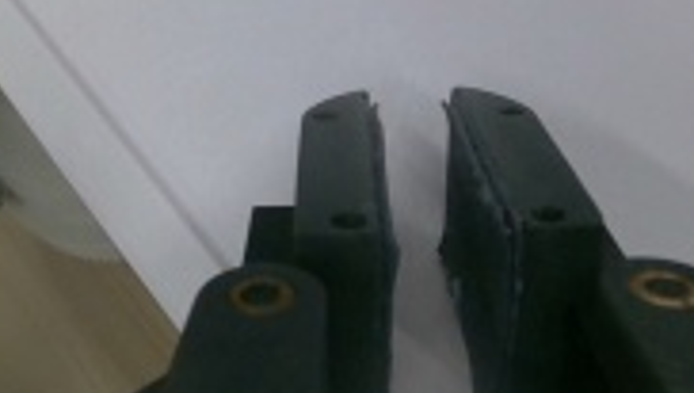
The range from the camera to pixel column 512, row 387 is 78 millimeters.
The depth of pixel column 653, row 66 is 105 millimeters.
The distance between the lens and pixel column 108, row 330 is 284 millimeters.
The scene depth at pixel column 467, row 364 is 93 millimeters.
Relative to the camera, pixel column 516, row 127 sits at a depth of 91 millimeters.
From the viewpoint of this photo, pixel column 367, row 104 is 100 millimeters away.
Pixel column 367, row 43 lies at roughly 109 millimeters from the camera.
distance from pixel column 516, row 127 to pixel column 653, row 66 is roughly 27 millimeters
